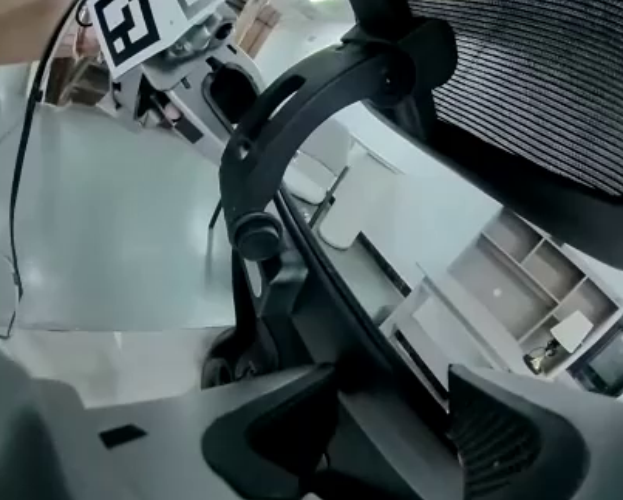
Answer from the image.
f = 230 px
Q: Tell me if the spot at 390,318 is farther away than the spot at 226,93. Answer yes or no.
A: yes
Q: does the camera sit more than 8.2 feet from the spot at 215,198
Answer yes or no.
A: no
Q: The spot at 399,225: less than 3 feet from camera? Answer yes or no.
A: no
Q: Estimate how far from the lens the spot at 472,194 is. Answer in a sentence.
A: The camera is separated from the spot at 472,194 by 4.1 feet.
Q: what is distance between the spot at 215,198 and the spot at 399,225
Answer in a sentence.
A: The spot at 215,198 and the spot at 399,225 are 4.3 feet apart.
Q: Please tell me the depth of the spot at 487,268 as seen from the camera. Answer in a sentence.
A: The z-distance from the camera to the spot at 487,268 is 3.8 feet.
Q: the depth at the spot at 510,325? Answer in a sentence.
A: Along the camera's viewing axis, the spot at 510,325 is 3.2 feet out.
